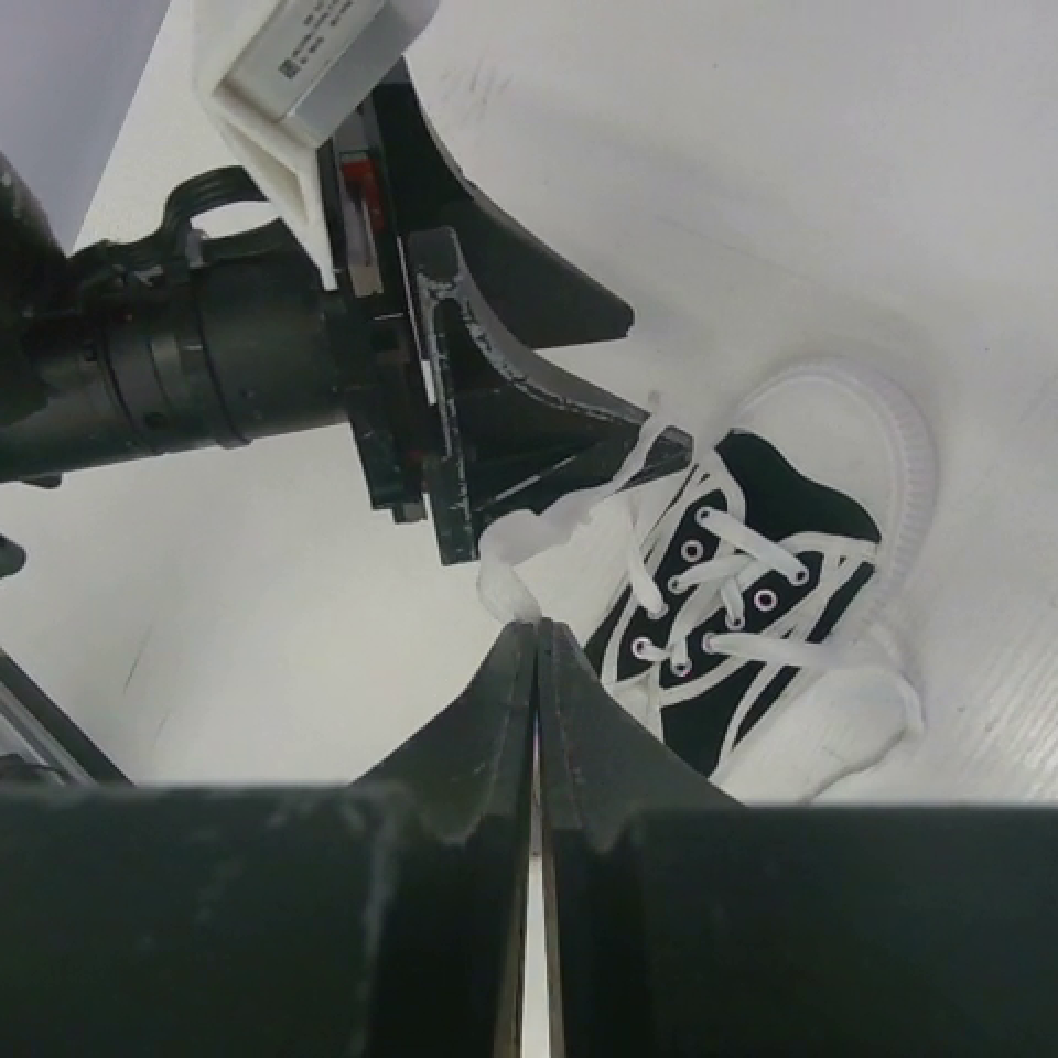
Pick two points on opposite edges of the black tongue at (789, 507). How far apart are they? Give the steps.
Real size: about 2.9 cm
Edge pixels: (768, 539), (808, 479)
Size in pixels = sqrt((808 - 768)^2 + (539 - 479)^2) = 72 px
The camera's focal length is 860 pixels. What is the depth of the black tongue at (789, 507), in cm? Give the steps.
Depth = focal length * real size / size in pixels = 860 * 2.9 / 72 = 34.6 cm
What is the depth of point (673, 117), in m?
0.413
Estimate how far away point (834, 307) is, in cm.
37.8
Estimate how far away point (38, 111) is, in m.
0.594
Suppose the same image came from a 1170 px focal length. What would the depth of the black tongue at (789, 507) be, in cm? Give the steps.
Depth = focal length * real size / size in pixels = 1170 * 2.9 / 72 = 47.1 cm
